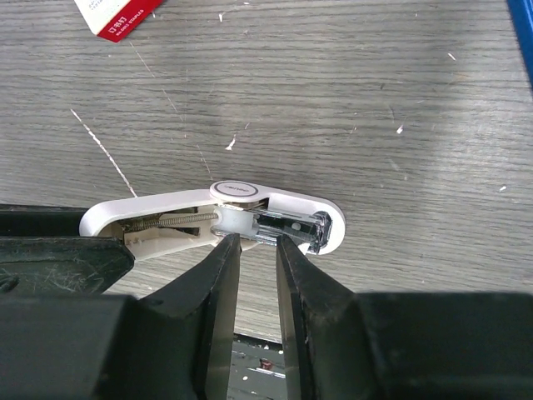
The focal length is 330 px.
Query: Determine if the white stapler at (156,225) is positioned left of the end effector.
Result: Yep
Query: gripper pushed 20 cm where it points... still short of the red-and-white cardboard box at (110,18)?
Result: Nope
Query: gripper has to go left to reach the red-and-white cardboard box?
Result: Yep
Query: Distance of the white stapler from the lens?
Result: 13.9 cm
